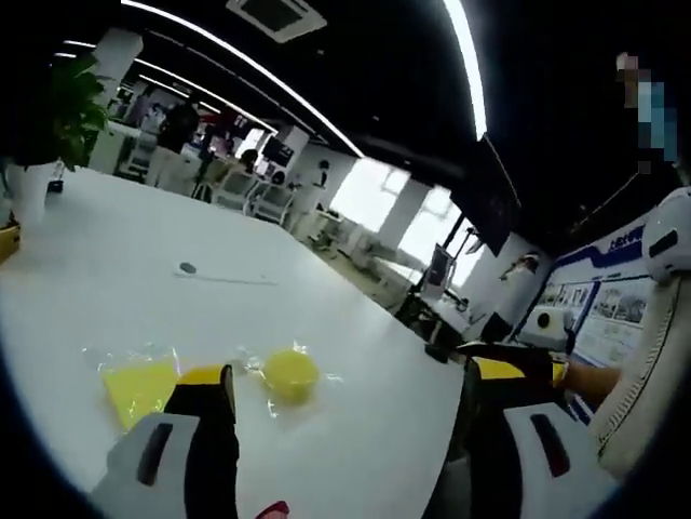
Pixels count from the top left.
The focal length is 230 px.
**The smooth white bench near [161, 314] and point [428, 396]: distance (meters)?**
0.57 m

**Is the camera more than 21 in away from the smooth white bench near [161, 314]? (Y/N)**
N

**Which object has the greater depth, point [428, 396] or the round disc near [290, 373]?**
Point [428, 396]

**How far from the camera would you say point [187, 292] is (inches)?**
13 in

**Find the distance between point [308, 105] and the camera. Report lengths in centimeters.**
376 cm

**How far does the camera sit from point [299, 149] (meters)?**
6.22 m

